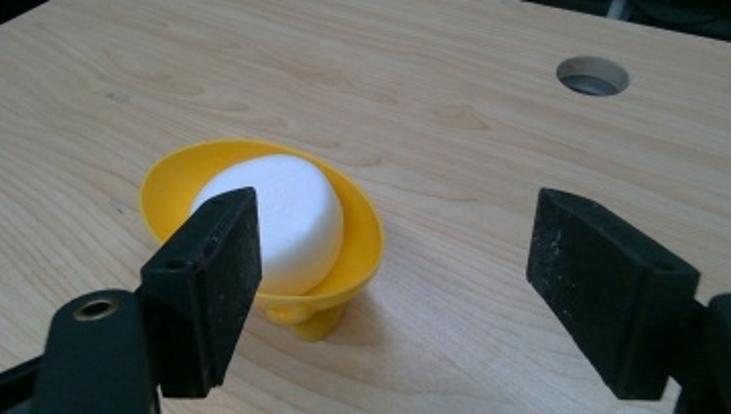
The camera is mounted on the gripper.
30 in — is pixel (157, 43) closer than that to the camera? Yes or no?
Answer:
Yes
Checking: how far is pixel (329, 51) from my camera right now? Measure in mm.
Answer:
Approx. 374 mm
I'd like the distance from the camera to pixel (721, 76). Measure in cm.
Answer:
Approx. 31.7 cm
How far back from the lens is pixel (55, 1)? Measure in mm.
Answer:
Approx. 483 mm
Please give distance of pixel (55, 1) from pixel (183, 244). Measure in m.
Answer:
Approx. 0.568 m
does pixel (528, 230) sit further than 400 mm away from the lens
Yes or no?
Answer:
No
